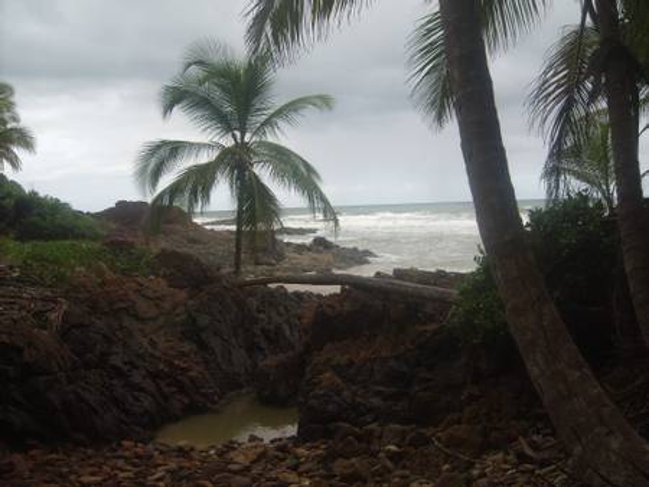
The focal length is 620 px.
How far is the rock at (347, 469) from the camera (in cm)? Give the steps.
Endpoints: (332, 467), (367, 467)
Real size ≈ 27.1 cm
Size in pixels = 367 - 332 = 35 px
Depth = focal length · real size / size in pixels = 620 · 27.1 / 35 = 480.1 cm
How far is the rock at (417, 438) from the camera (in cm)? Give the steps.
Endpoints: (406, 437), (431, 437)
Real size ≈ 20.6 cm
Size in pixels = 431 - 406 = 25 px
Depth = focal length · real size / size in pixels = 620 · 20.6 / 25 = 510.9 cm
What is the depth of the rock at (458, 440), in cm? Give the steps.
Endpoints: (439, 434), (483, 442)
Real size ≈ 34.8 cm
Size in pixels = √((483 - 439)² + (442 - 434)²) = 45 px
Depth = focal length · real size / size in pixels = 620 · 34.8 / 45 = 479.5 cm
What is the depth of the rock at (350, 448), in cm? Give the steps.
Endpoints: (333, 446), (364, 446)
Real size ≈ 25.8 cm
Size in pixels = 364 - 333 = 31 px
Depth = focal length · real size / size in pixels = 620 · 25.8 / 31 = 516.0 cm
